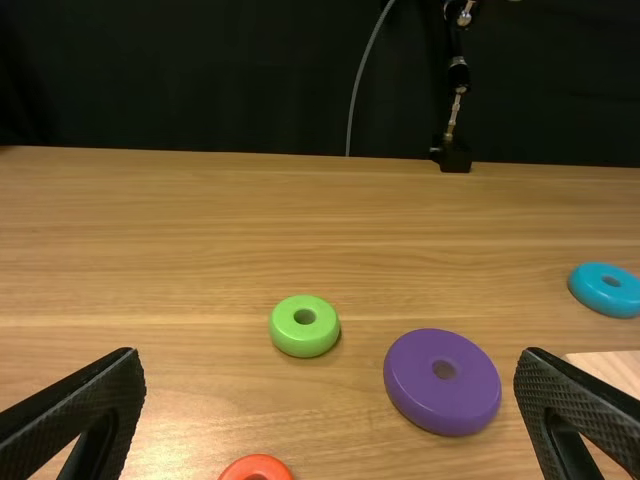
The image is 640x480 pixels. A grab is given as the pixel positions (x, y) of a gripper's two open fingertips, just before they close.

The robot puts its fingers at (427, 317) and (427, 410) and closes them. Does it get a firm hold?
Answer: No

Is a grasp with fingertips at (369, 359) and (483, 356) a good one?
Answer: Yes

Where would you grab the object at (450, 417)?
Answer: [[377, 356], [505, 416]]

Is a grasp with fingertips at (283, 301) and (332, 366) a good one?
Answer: Yes

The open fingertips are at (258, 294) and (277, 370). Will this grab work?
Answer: No

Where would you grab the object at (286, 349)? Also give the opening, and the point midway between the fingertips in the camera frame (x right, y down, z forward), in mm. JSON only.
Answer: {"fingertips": [[254, 329], [351, 334]], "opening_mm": 73, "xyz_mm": [-15, 71, 297]}

